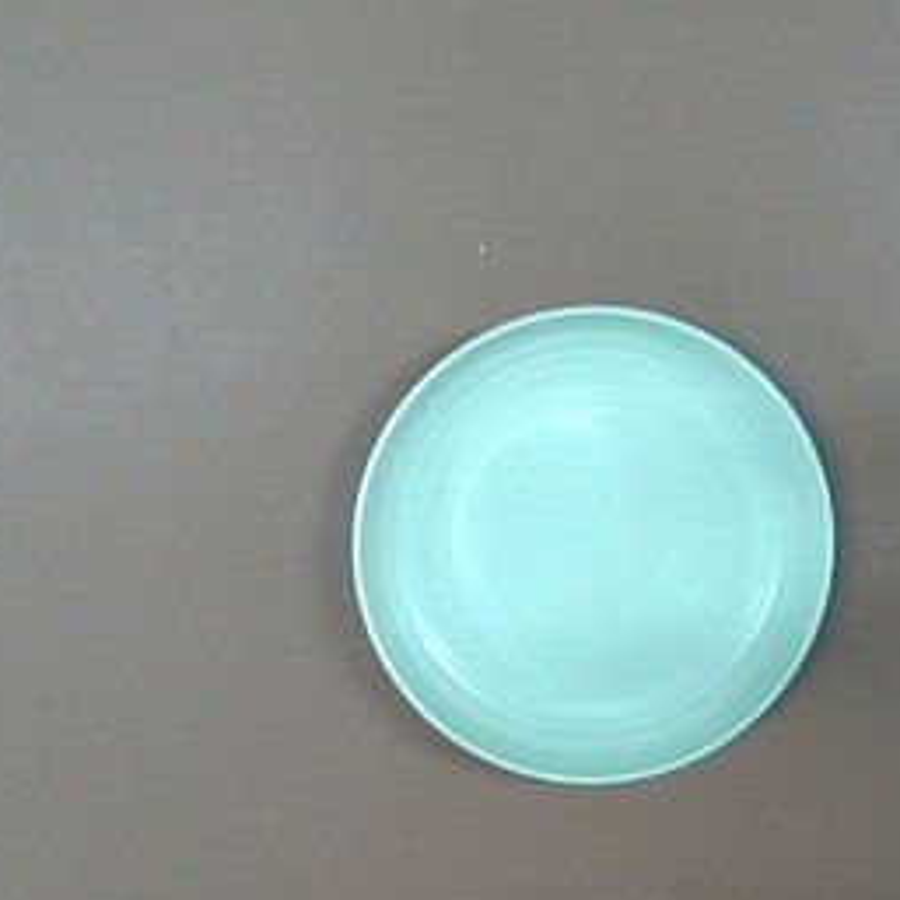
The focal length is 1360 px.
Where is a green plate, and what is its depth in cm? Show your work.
Location: (593, 506)
Opposite edges: (355, 546), (831, 546)
Size in the image = 831 - 355 = 476 px
Actual size ~ 18.5 cm
Distance from the camera = focal length * actual size / size in the image = 1360 * 18.5 / 476 = 52.9 cm
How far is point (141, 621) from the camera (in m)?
0.552
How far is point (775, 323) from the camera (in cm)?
52.8
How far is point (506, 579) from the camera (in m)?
0.544
